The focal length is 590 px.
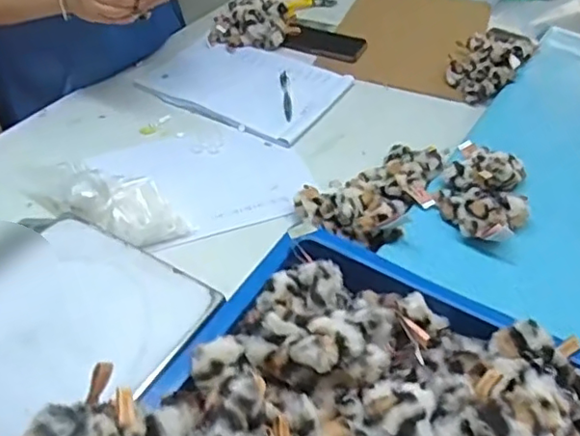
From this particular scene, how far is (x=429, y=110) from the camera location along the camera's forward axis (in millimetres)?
939

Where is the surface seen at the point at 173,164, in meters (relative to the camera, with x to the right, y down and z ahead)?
(-0.165, -0.076, 0.836)

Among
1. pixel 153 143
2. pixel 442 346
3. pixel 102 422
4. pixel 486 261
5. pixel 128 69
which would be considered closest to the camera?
pixel 102 422

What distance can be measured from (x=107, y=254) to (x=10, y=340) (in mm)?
114

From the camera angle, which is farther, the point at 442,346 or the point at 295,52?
the point at 295,52

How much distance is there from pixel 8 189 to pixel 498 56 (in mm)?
780

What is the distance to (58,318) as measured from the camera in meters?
0.52

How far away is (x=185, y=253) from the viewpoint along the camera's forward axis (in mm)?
719

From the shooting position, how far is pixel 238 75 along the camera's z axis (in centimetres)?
99.6

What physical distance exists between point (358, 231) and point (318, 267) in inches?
7.41

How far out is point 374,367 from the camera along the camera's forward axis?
0.44m

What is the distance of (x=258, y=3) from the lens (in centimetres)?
103.5

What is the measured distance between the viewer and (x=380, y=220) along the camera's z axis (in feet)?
2.34

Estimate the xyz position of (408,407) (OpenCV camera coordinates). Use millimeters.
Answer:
(80, 128, 397)

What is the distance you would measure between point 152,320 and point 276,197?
31.6 cm

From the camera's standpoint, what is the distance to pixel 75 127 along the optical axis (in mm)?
868

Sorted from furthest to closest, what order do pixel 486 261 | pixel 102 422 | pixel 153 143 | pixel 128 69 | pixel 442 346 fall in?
pixel 128 69 → pixel 153 143 → pixel 486 261 → pixel 442 346 → pixel 102 422

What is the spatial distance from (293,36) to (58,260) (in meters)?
0.67

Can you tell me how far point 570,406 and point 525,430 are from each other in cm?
7.5

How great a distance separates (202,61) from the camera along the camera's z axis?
102.3 cm

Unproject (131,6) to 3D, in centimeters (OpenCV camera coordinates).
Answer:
(-21.9, -29.2, 81.3)

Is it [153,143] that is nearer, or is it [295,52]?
[153,143]

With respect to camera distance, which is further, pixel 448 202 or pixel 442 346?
pixel 448 202
